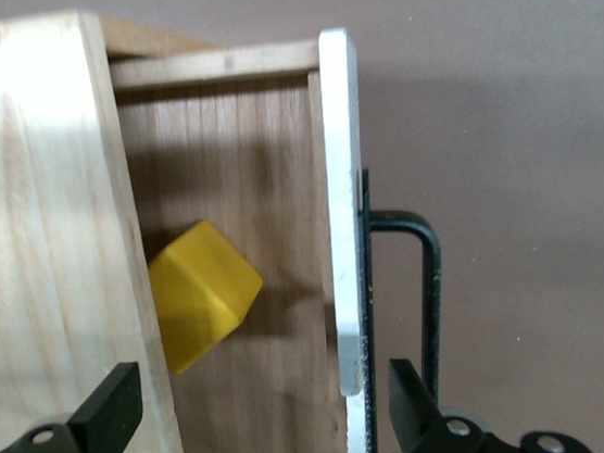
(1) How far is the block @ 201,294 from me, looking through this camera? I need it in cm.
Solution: About 18.1 centimeters.
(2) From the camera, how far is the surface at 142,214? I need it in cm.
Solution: About 21.2 centimeters.
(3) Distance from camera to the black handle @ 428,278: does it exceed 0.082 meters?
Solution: Yes.
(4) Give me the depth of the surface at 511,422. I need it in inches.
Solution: About 15.2 inches.
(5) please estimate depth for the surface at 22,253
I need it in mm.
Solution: About 158 millimeters.
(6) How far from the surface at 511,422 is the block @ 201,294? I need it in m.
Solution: About 0.343 meters.
